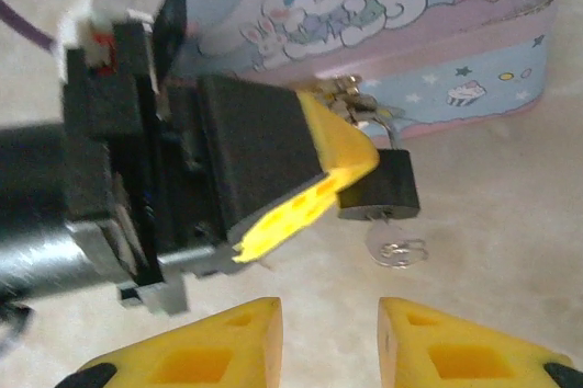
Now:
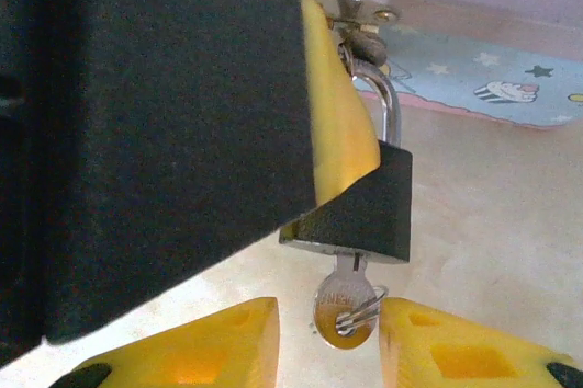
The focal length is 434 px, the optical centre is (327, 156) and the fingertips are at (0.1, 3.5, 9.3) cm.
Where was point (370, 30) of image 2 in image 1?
[352, 90]
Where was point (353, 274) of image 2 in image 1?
[387, 227]
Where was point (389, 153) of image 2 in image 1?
[388, 154]
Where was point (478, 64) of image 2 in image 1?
[428, 84]
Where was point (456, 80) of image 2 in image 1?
[430, 100]
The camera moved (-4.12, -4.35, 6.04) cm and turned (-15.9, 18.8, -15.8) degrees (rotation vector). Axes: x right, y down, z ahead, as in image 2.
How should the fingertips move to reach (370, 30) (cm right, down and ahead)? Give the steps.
Same point in image 1: (352, 90)
Lens distortion: small
Without the rotation = (352, 90) rotated by (15.9, -18.8, 15.8) degrees = (241, -56)
Disparity in x = 241 - 370 = -129 px
Pixels from centre = 241 - 327 = -86 px
Depth = (focal length · move right - pixels from centre · move ahead) / disparity = (434 · (-4.12) - (-86) · 6.04) / (-129) = (-1788.08 - (-519.44)) / (-129) = -1268.64 / (-129) = 9.8 cm
Right of the camera = (x - centre x) · depth / focal length = (370 - 327) · 9.8 / 434 = 1.0 cm
Down from the camera = (y - centre y) · depth / focal length = (30 - 156) · 9.8 / 434 = -2.8 cm
Offset = (right, down, depth) - fingertips = (1.0, -2.8, 9.8) - (0.1, 3.5, 9.3) = (0.9, -6.3, 0.5) cm
Between the fingers? no
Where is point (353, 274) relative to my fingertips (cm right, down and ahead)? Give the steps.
Same point in image 1: (387, 227)
Lens distortion: small
Without the rotation = (387, 227) rotated by (15.9, -18.8, 15.8) degrees = (239, 100)
Disparity in y = 100 - 274 = -174 px
Pixels from centre = 100 - 156 = -56 px
Depth = (focal length · move down - pixels from centre · move ahead) / disparity = (434 · (-4.35) - (-56) · 6.04) / (-174) = (-1887.9 - (-338.24)) / (-174) = -1549.66 / (-174) = 8.9 cm
Right of the camera = (x - centre x) · depth / focal length = (353 - 327) · 8.9 / 434 = 0.5 cm
Down from the camera = (y - centre y) · depth / focal length = (274 - 156) · 8.9 / 434 = 2.4 cm
Offset = (right, down, depth) - fingertips = (0.5, 2.4, 8.9) - (0.1, 3.5, 9.3) = (0.4, -1.1, -0.4) cm
Between the fingers? maybe
